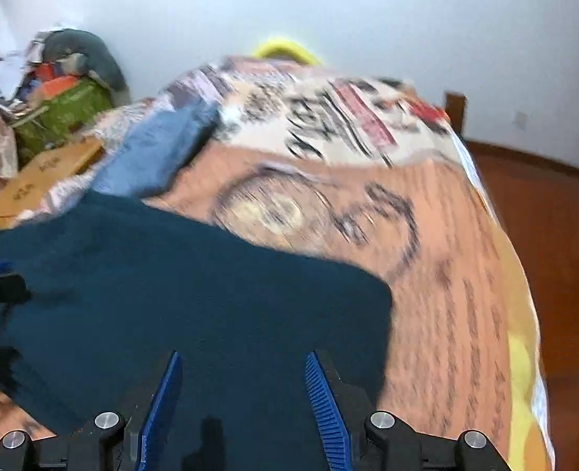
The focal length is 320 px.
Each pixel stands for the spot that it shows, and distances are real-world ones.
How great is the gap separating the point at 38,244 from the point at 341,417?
403mm

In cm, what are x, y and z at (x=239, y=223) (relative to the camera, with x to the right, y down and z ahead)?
(-5.2, -1.3, 33.7)

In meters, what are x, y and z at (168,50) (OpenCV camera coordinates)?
(-0.580, -0.994, 1.413)

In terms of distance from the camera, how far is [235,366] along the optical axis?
16.8cm

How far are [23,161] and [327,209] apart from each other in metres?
1.913

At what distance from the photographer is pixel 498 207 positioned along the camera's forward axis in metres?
1.197

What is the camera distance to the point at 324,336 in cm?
18.7

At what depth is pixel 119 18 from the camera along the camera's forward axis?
4.167ft

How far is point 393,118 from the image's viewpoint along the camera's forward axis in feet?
1.687

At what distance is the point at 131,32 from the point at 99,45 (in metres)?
0.184

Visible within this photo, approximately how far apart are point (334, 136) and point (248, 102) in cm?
24.6

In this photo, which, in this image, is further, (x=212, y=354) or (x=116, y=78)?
(x=116, y=78)

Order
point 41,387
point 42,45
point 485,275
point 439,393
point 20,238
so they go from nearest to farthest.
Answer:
point 41,387, point 439,393, point 485,275, point 20,238, point 42,45

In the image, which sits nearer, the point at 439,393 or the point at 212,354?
the point at 212,354

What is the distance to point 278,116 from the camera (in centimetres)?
60.5

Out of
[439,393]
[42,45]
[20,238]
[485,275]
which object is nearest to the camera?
[439,393]

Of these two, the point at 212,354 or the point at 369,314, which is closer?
the point at 212,354

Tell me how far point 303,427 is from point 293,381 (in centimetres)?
2.7

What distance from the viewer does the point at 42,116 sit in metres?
1.212

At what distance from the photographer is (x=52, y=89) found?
1182mm

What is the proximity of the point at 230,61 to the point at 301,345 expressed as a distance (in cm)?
82.1

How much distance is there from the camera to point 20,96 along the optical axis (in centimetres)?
122.9

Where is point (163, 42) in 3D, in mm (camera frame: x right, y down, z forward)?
(-597, -1036, 1381)
